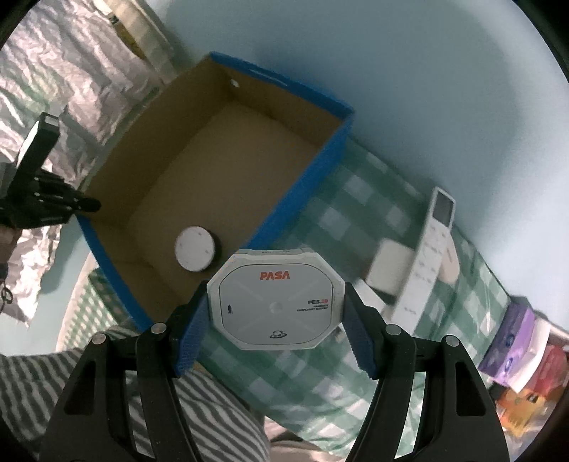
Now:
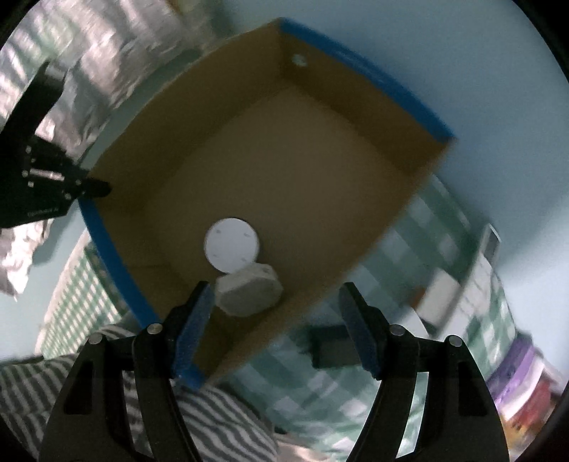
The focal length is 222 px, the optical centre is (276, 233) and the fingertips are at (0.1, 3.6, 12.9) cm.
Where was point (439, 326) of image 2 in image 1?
[396, 294]
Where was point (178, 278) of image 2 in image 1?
[161, 277]
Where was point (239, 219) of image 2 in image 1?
[199, 227]
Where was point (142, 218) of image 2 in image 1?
[127, 231]
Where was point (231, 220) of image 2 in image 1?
[193, 228]
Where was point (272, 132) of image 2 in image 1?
[218, 147]
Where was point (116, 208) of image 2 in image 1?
[106, 226]
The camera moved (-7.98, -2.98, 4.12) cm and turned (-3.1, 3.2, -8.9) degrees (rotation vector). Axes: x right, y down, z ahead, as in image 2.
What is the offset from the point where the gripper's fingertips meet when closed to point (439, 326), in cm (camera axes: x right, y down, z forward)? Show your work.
Same point in image 1: (396, 294)
Lens distortion: too large to triangulate
Depth ~ 19.2 cm
Right of the camera ~ 19.5 cm
Down from the camera ~ 11.2 cm
Offset = (right, down, depth) - fingertips = (19.5, 11.2, 19.2) - (0.1, 3.6, 12.9) = (19.4, 7.6, 6.3) cm
Between the fingers? no
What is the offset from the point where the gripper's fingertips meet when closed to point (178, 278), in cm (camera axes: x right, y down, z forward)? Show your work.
Same point in image 1: (161, 277)
Lens distortion: too large to triangulate
Depth ~ 23.4 cm
Right of the camera ~ -11.3 cm
Down from the camera ~ 5.3 cm
Offset = (right, down, depth) - fingertips = (-11.3, 5.3, 23.4) - (0.1, 3.6, 12.9) = (-11.4, 1.7, 10.5) cm
Between the fingers? no
